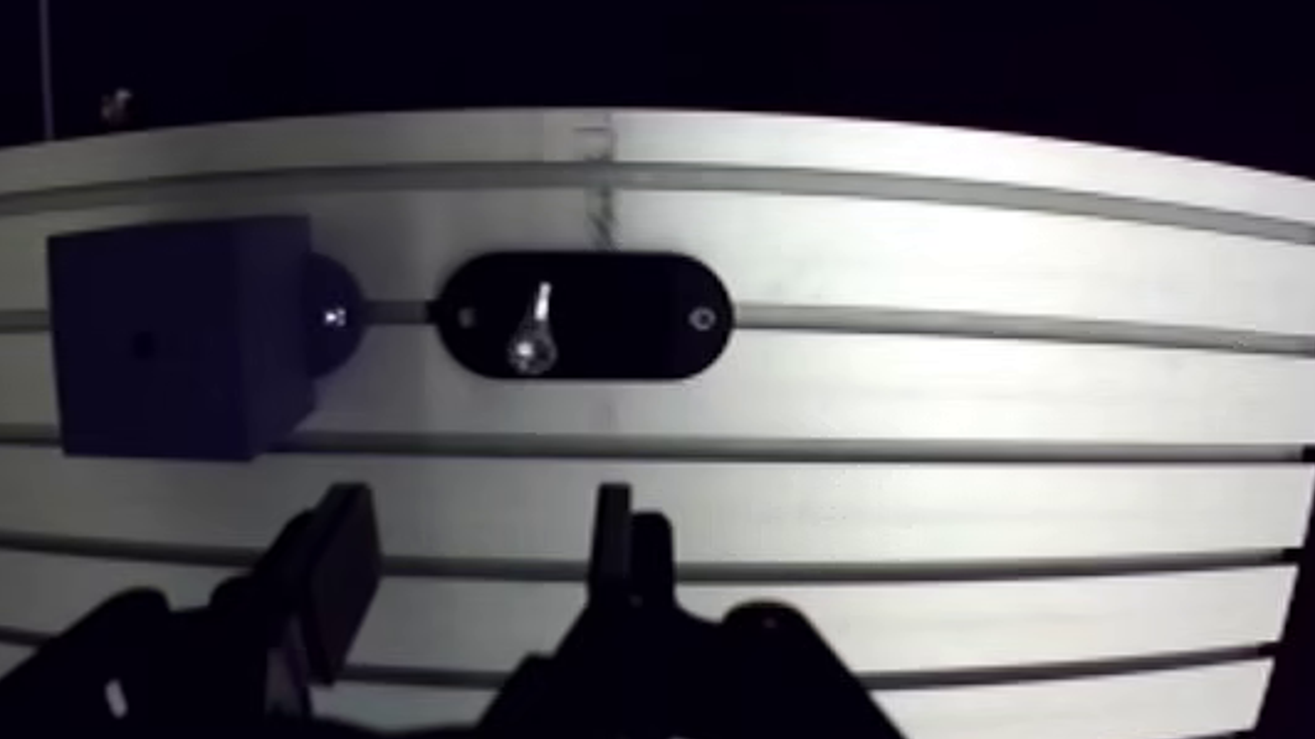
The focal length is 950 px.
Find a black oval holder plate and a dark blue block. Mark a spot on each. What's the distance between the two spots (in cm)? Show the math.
Black oval holder plate: at (641, 322), depth ≈ 32.9 cm
Dark blue block: at (186, 386), depth ≈ 27.2 cm
Offset across the image ≈ 14.4 cm
Depth offset = 32.9 - 27.2 = 5.7 cm
Straight-line distance = √(offset across the image² + depth offset²) = √(14.4² + 5.7²) = 15.5 cm
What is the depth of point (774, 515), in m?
0.360
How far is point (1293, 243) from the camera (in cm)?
33.9
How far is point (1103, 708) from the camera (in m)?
0.387
